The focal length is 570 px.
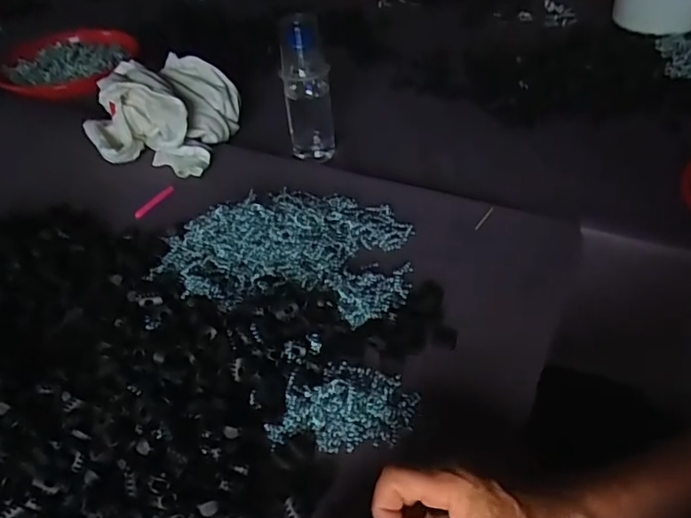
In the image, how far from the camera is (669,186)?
0.802m

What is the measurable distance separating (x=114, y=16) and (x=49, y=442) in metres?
1.075

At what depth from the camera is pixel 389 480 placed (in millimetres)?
350

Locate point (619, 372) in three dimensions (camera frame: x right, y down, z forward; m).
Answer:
(0.366, 0.151, 0.766)

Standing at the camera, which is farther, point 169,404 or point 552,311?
point 552,311

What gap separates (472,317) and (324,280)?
14.7cm

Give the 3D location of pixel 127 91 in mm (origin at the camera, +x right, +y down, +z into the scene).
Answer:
(-285, -219, 754)

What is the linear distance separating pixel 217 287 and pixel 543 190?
494mm

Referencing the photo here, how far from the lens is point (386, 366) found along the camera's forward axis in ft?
1.660

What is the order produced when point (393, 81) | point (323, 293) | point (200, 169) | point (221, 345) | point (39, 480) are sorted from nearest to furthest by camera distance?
1. point (39, 480)
2. point (221, 345)
3. point (323, 293)
4. point (200, 169)
5. point (393, 81)

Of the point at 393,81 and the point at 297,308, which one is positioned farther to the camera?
the point at 393,81

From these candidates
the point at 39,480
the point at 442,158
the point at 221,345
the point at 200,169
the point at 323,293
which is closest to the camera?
the point at 39,480

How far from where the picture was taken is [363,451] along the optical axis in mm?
443

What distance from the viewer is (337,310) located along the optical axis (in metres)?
0.539

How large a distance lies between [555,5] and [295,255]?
34.66 inches

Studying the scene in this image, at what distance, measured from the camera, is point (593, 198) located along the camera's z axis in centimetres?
80.4

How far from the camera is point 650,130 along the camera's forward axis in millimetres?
826

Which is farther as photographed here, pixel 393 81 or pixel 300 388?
pixel 393 81

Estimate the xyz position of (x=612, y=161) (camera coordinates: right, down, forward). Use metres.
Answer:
(0.378, -0.138, 0.815)

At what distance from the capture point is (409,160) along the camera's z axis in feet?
2.657

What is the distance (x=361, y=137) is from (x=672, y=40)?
0.585 metres

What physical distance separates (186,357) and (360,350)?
0.489ft

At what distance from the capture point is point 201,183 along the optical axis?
74.0cm
